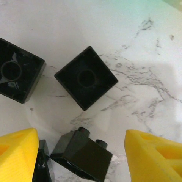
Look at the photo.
Horizontal and vertical move so the jaws point at the tilted black brick @ (81, 155)? Report lengths in centimetres.

0.0 centimeters to the left; 0.8 centimeters down.

